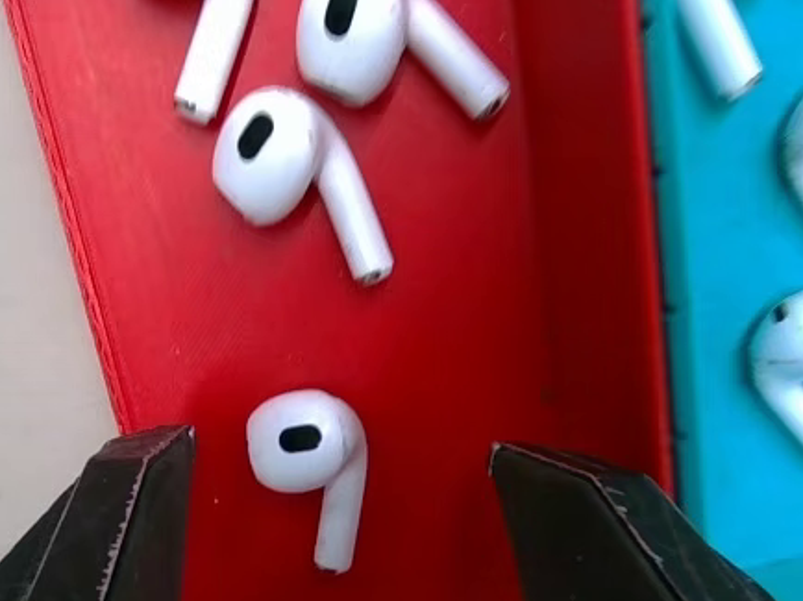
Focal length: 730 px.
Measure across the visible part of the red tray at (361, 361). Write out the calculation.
Real span ~ 7.9 cm
Endpoints: (110, 381), (659, 339)
Span in pixels = sqrt((659 - 110)**2 + (381 - 339)**2) = 551 px
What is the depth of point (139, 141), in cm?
11.2
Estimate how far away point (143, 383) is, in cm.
11.8
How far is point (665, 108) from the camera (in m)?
0.085
